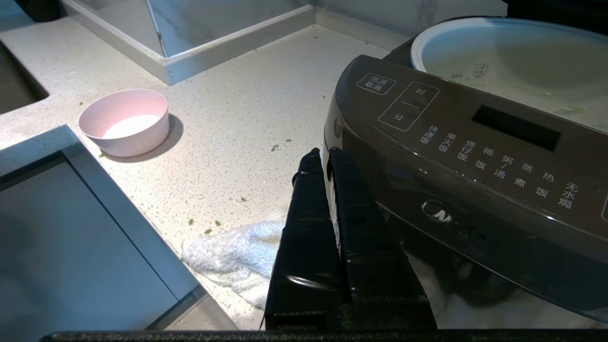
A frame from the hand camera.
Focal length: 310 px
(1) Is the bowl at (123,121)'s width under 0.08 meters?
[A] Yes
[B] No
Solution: [B]
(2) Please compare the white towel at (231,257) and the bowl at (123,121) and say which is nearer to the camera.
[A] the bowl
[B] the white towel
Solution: [B]
